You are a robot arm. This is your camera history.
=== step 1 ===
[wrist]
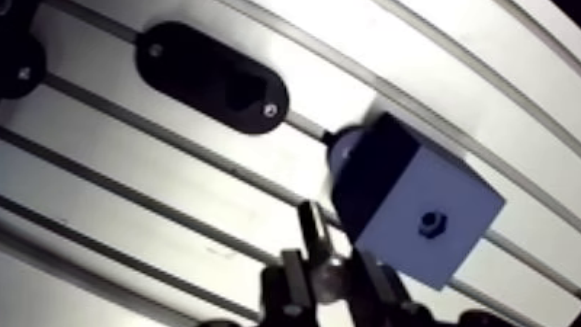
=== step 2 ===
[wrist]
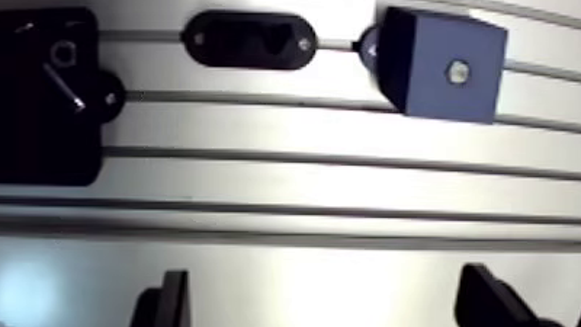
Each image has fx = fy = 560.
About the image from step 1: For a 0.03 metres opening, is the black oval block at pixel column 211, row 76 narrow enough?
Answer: no
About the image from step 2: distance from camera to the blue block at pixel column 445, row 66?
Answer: around 0.365 metres
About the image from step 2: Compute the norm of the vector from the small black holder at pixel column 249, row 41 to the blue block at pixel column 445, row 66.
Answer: around 0.149 metres
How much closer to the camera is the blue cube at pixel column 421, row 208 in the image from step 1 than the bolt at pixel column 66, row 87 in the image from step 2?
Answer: 0.113 metres
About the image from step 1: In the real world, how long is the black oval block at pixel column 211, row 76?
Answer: around 0.105 metres
